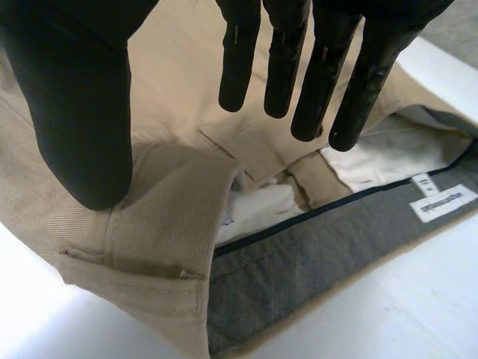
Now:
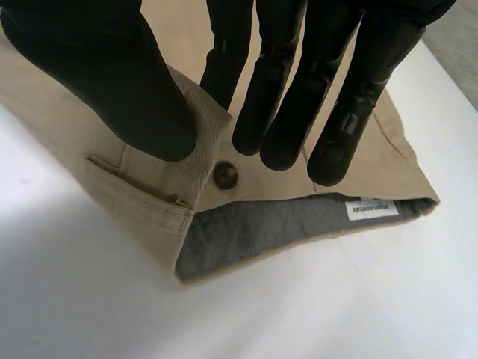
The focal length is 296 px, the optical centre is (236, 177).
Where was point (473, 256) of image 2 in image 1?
out of view
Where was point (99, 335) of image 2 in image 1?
out of view
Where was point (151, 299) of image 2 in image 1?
out of view
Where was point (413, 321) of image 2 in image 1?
out of view
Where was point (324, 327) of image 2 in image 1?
out of view
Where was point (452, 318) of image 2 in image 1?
out of view
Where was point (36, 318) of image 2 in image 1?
out of view
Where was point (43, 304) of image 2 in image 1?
out of view
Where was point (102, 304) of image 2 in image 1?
out of view
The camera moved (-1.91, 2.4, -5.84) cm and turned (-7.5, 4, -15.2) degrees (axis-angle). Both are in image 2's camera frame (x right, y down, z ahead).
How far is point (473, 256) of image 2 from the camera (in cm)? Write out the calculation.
In image 1: out of view, so can't triangulate
Depth: about 32.4 cm
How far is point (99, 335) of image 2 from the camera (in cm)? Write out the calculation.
In image 1: out of view, so can't triangulate
Depth: about 15.8 cm
